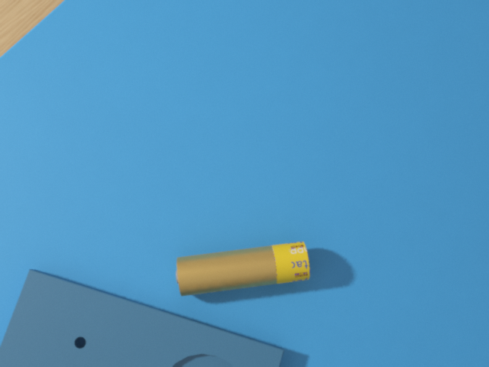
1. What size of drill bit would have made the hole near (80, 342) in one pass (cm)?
0.6 cm
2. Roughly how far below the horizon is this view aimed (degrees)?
79 deg
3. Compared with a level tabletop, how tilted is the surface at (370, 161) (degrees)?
0 deg
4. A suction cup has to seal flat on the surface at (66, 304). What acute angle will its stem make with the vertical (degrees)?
0 deg
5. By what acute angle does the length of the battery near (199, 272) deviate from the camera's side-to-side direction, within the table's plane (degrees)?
7 deg
